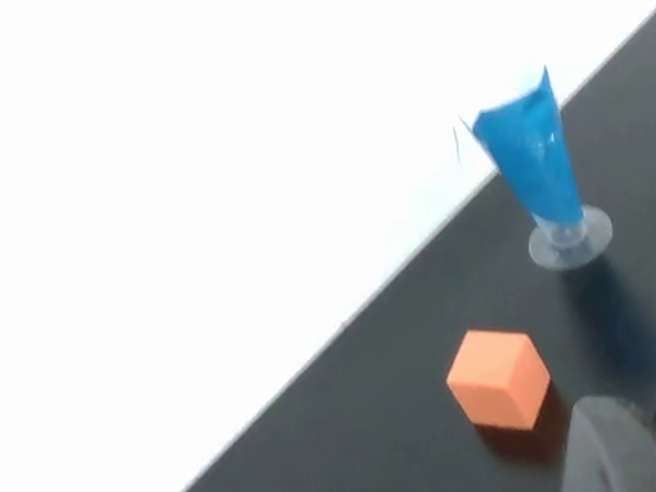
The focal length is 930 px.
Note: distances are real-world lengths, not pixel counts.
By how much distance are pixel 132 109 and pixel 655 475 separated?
0.485m

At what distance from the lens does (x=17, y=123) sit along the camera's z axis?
0.506 m

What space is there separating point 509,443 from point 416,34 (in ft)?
0.966

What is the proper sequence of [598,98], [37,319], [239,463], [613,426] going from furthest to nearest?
1. [598,98]
2. [239,463]
3. [37,319]
4. [613,426]

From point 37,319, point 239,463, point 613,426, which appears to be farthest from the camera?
point 239,463

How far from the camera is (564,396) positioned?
21.15 inches

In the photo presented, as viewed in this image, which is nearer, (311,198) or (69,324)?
(69,324)

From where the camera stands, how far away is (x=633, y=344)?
54.2cm

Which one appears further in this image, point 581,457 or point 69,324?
point 69,324

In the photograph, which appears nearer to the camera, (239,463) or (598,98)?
(239,463)

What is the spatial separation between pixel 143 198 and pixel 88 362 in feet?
0.346

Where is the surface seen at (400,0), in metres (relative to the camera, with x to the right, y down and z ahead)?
(0.050, -0.170, 0.646)

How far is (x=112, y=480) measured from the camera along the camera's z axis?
59.4 centimetres

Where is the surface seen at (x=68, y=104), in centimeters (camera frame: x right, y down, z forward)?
(-14.7, -8.0, 52.1)

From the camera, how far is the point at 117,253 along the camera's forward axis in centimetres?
56.0

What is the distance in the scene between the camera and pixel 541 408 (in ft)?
1.767

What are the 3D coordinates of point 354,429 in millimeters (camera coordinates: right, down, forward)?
(17, 117, 597)

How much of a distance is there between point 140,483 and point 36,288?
155mm

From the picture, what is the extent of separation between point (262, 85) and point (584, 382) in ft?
0.871

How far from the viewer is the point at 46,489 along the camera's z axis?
56.7 centimetres

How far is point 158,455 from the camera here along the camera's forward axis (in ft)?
2.002

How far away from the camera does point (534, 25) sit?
730 mm

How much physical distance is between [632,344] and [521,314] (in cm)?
7.9
